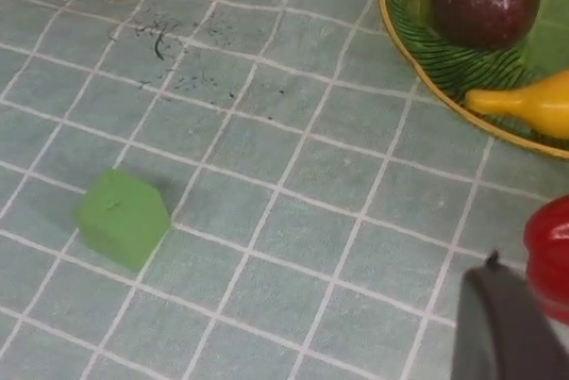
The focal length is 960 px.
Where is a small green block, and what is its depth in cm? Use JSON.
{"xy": [119, 214], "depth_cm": 50.3}
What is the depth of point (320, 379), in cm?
46.4
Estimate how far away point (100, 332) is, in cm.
50.2
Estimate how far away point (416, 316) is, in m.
0.472
